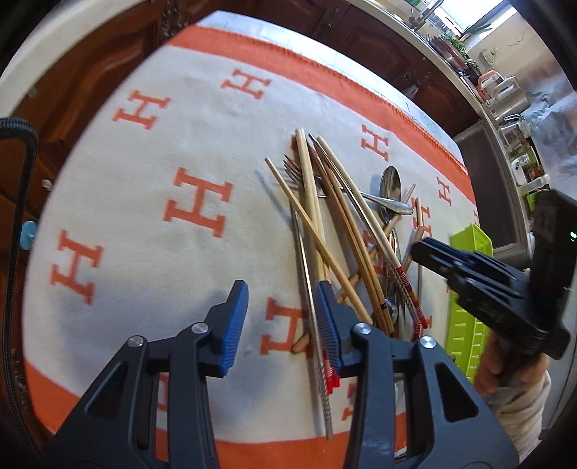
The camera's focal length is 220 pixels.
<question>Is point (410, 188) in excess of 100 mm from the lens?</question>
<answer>Yes</answer>
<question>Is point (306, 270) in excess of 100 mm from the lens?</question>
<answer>Yes</answer>
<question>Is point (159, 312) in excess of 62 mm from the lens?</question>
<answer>Yes</answer>
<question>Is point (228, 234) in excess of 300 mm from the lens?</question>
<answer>No</answer>
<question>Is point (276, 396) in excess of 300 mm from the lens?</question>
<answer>No</answer>
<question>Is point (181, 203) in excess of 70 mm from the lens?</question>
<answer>Yes</answer>
